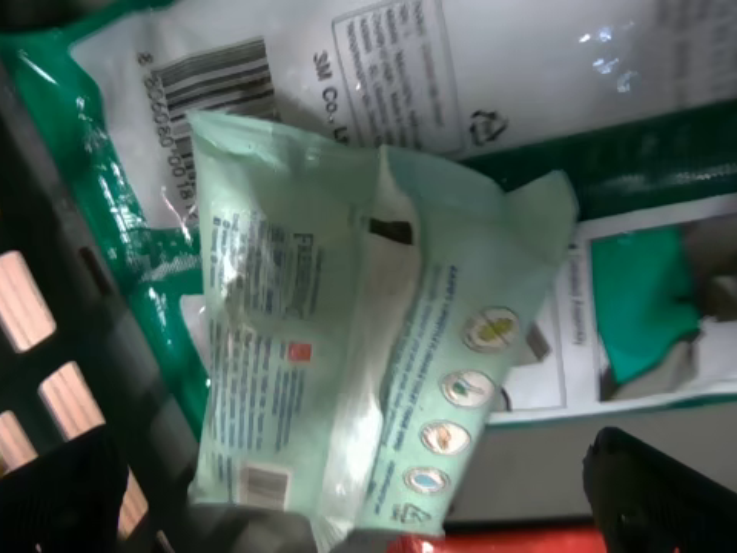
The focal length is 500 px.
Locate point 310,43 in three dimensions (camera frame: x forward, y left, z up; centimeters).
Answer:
(11.0, 1.3, 5.2)

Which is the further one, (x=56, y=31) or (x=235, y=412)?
(x=235, y=412)

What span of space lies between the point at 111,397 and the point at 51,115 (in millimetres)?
83

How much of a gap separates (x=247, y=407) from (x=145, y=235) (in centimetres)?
5.5

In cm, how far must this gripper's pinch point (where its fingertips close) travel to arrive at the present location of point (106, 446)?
4.4

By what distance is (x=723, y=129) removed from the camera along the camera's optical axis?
0.352 feet

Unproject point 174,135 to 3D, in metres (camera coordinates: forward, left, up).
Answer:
(0.120, 0.048, 0.035)

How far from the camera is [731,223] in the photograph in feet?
0.38

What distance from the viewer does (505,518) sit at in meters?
0.18

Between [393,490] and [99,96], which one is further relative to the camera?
[393,490]

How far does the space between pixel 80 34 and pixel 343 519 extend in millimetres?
148

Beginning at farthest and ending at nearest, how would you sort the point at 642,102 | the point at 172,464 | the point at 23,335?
1. the point at 172,464
2. the point at 23,335
3. the point at 642,102

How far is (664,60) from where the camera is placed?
0.10 m

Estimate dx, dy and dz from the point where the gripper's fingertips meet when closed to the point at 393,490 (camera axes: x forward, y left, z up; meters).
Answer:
(0.051, -0.012, -0.029)

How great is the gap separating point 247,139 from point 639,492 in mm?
103

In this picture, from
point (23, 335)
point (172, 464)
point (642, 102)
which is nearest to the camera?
point (642, 102)

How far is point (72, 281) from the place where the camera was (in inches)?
5.47

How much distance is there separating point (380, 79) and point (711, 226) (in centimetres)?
8.2

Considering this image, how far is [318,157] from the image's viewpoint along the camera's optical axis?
0.11 metres

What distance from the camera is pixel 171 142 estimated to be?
121 mm

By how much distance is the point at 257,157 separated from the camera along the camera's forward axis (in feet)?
0.38

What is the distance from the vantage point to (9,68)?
0.386 ft

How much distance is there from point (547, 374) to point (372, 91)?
87 millimetres

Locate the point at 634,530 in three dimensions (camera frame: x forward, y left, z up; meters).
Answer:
(0.083, -0.044, -0.042)

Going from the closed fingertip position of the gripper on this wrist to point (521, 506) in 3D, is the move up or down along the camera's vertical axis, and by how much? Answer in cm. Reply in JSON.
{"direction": "down", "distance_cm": 4.5}

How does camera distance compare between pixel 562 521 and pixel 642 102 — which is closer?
pixel 642 102

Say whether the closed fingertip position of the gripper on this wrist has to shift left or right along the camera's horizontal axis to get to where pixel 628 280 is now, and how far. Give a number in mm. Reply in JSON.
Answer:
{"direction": "right", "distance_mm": 68}
